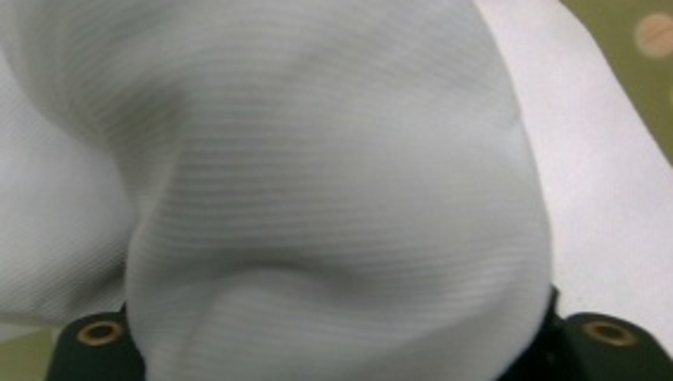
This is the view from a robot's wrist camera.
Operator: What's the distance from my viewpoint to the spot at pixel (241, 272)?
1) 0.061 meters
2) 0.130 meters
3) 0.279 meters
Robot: 1)
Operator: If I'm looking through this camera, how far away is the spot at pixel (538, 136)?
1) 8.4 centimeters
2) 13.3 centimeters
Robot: 2)
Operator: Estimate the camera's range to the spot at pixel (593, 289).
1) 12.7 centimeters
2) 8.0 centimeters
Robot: 1)
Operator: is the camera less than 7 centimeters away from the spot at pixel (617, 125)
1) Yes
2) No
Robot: 2)
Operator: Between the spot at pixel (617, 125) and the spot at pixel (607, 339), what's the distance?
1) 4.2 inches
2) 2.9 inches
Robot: 2)
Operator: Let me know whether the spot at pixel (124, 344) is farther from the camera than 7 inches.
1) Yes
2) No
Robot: 2)
